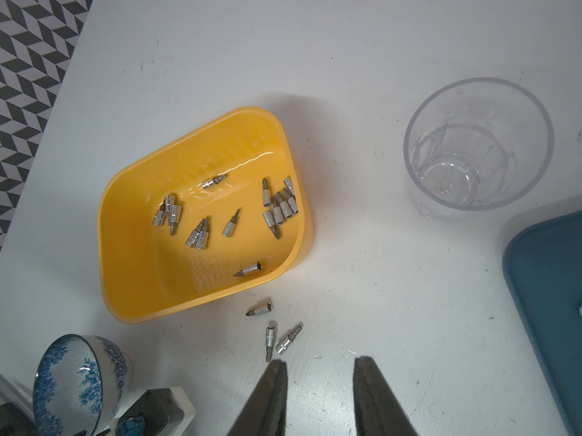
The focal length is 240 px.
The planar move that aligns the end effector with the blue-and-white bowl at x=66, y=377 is 291 mm left and 205 mm down.
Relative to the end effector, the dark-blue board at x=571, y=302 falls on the right.
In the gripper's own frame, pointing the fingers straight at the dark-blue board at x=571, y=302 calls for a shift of 218 mm right and 53 mm down.
